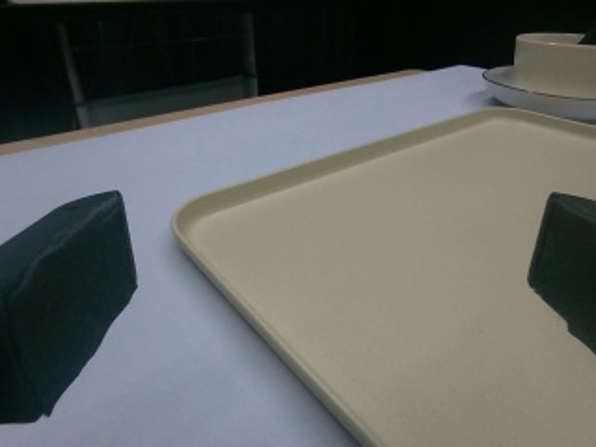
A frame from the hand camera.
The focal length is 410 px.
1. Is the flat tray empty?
Yes, the part of the tray in view has nothing on it.
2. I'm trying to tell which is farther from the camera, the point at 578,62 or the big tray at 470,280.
the point at 578,62
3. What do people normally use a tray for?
A tray is normally used for carrying or serving food and drinks.
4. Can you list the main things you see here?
A tray, a table, a cup or bowl, a plate, and gripper fingers.
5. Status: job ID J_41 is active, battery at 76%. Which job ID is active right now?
The active job ID is J_41.
